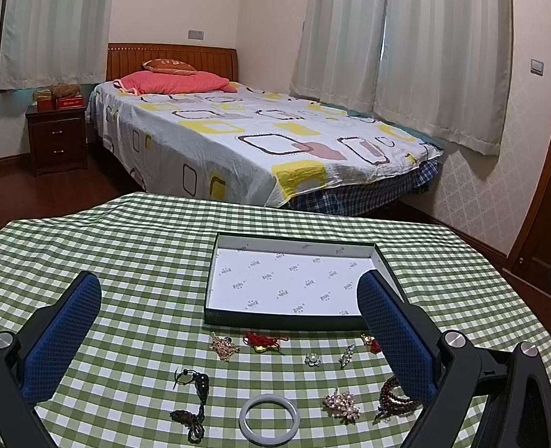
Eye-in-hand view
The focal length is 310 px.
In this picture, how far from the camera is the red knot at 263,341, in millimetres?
Close to 411 mm.
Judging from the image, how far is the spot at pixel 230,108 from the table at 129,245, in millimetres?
Roughly 1318 mm.
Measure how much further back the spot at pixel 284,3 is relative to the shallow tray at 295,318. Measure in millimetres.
Just about 1865 mm.
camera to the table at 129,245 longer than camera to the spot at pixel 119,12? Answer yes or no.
No.
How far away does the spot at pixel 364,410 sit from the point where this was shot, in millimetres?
The camera is 334 mm from the spot at pixel 364,410.
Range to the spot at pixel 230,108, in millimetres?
1666 mm or so.
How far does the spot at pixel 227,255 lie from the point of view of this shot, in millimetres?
I'd say 584 mm.
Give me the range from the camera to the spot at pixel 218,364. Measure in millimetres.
Maybe 373 mm.
